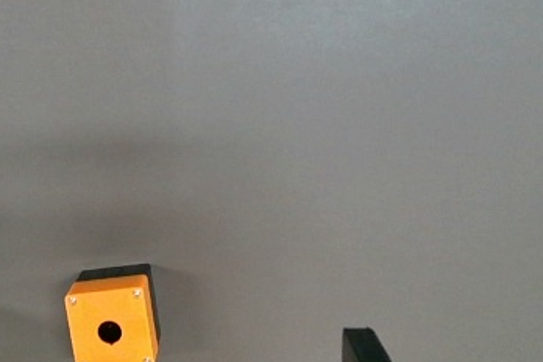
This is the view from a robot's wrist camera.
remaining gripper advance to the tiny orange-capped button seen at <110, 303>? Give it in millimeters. 365 millimeters
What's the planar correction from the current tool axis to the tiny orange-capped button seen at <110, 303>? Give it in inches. 2.8 inches left and 5.9 inches down
